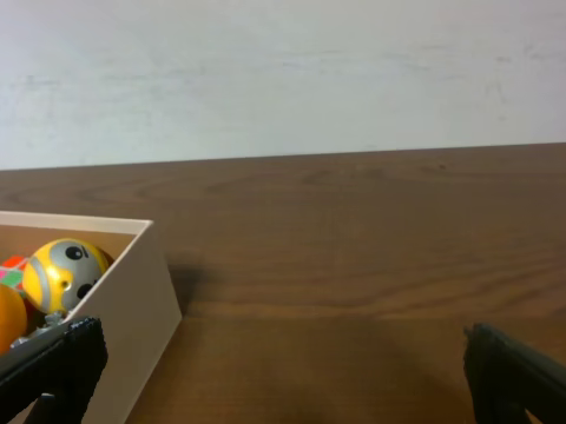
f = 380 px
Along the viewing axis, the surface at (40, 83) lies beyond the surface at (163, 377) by 28.7 cm.
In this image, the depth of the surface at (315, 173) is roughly 55.3 cm.
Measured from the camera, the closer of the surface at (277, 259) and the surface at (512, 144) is the surface at (277, 259).
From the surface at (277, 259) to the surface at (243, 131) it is 27.5 cm.
